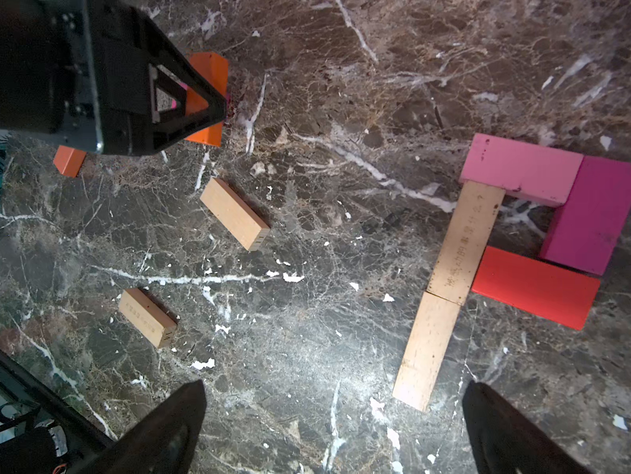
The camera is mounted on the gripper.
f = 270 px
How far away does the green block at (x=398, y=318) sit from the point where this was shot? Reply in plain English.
I don't see the green block anywhere in the frame.
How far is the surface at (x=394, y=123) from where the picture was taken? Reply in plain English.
It's about 20.7 cm away.
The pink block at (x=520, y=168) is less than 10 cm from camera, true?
nope
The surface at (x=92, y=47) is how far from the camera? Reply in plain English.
It's roughly 11.8 cm from the lens.
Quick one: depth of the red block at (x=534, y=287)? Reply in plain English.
It's 15.3 cm away.
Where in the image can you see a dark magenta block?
(x=593, y=213)
